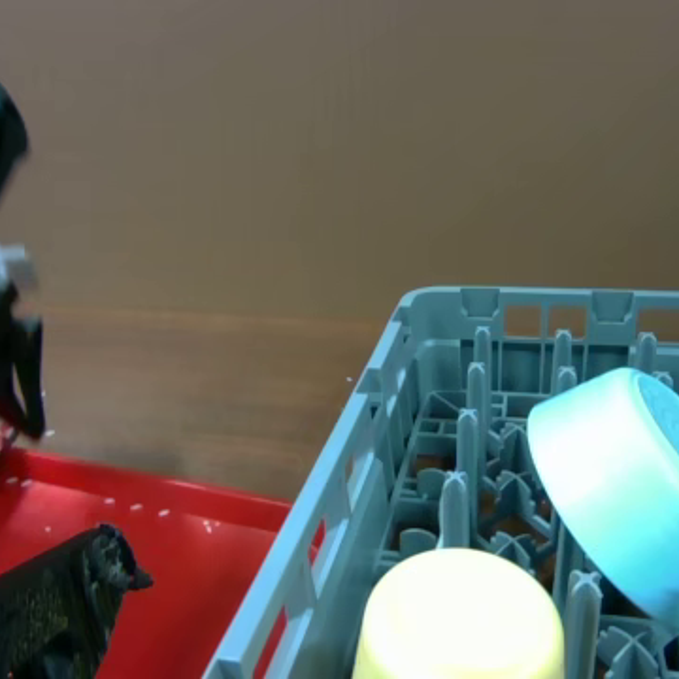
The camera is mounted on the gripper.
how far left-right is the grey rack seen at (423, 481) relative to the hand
6 mm right
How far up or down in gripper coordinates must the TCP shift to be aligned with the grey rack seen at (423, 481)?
163 mm down
